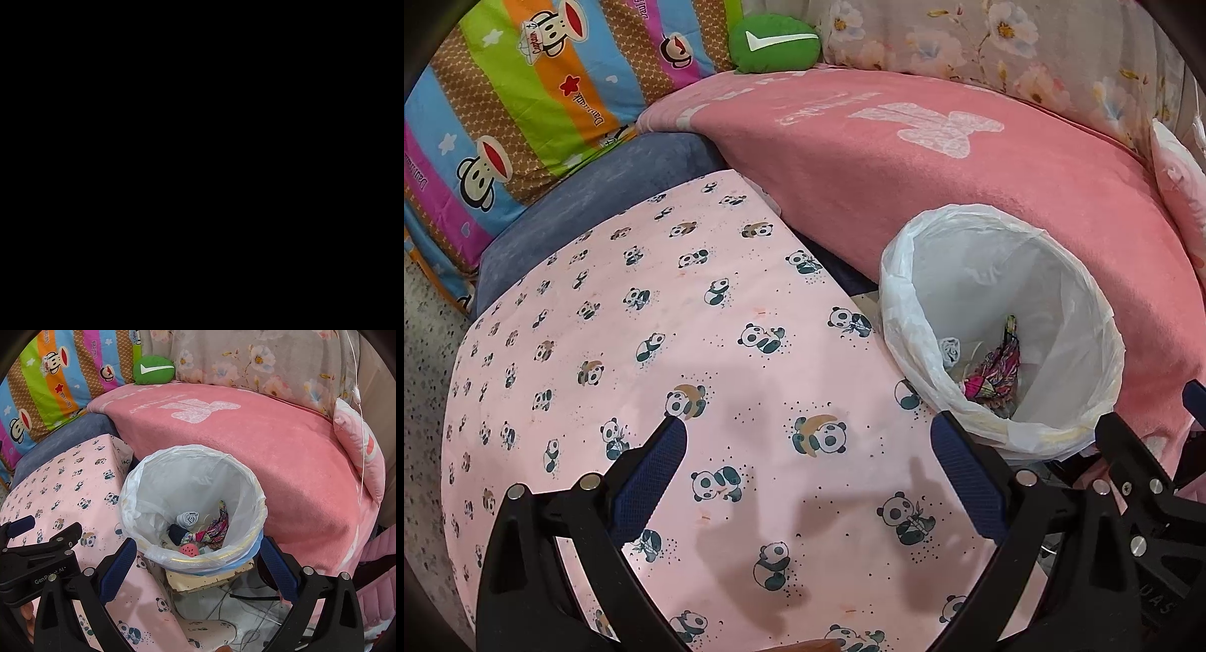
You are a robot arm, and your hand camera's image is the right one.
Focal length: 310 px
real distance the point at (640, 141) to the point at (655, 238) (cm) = 66.3
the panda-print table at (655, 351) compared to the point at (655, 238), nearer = panda-print table at (655, 351)
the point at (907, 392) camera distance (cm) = 20.1
